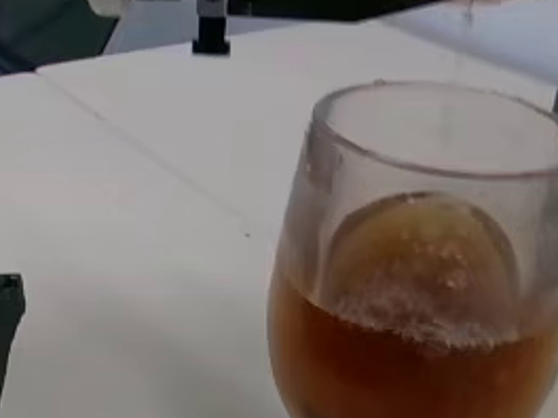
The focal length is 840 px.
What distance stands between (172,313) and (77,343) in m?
0.049

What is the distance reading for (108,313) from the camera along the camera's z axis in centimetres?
39.7

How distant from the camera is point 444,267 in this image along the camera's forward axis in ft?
0.576

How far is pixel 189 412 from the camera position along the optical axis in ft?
1.122

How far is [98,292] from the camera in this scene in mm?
413

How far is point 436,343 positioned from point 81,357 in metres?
0.228

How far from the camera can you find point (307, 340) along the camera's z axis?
192 millimetres

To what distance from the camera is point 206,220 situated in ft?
1.610

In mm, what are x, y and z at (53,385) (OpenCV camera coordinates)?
(-96, 75, 350)

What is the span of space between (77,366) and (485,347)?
0.229m

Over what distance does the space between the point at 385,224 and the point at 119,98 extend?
518 millimetres

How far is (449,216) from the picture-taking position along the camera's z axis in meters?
0.174

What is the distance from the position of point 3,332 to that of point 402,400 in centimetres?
11.0

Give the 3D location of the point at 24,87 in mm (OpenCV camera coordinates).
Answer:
(-207, -99, 671)

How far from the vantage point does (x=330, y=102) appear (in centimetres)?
19.5

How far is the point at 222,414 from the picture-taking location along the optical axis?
13.47 inches

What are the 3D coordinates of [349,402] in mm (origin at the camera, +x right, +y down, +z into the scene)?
(16, 43, 188)
